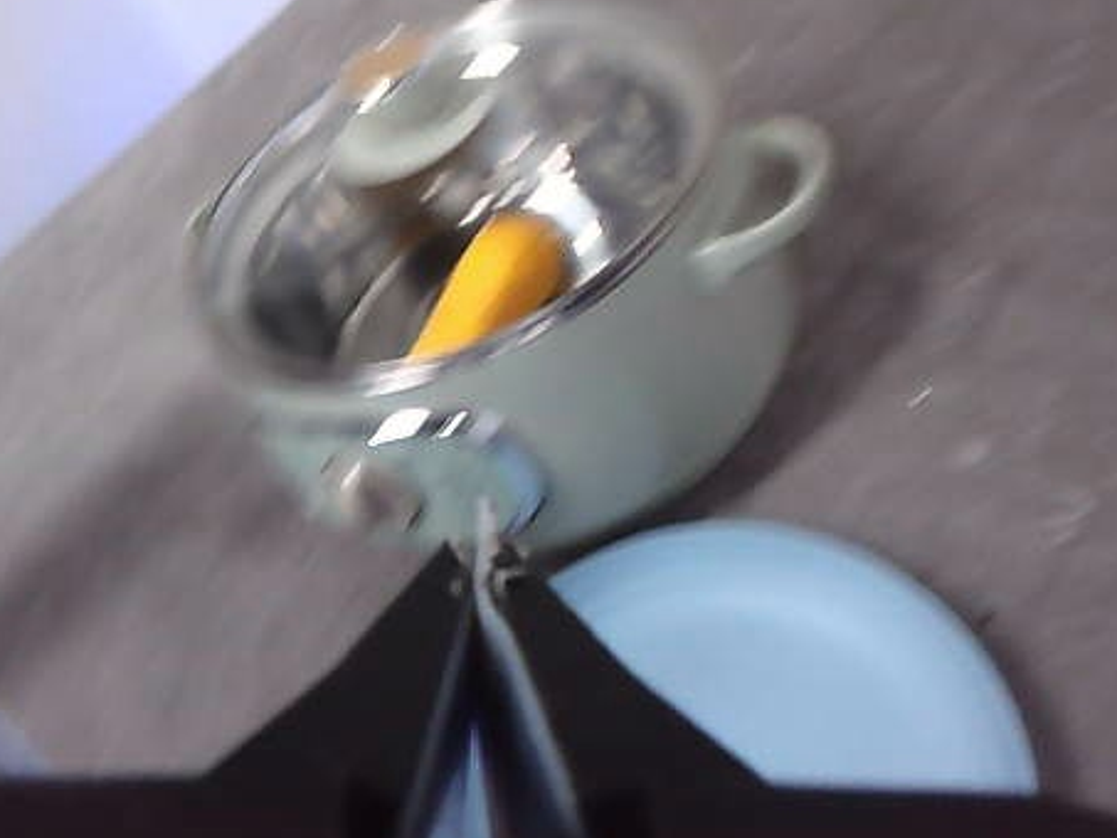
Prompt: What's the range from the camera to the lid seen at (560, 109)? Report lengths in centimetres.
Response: I'd say 52.4 cm.

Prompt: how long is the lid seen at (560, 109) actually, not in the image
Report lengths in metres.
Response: 0.229 m or so.

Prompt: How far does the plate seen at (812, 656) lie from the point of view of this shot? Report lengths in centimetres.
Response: About 40.3 cm.

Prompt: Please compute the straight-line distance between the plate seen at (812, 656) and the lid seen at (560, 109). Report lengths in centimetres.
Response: Just about 26.8 cm.

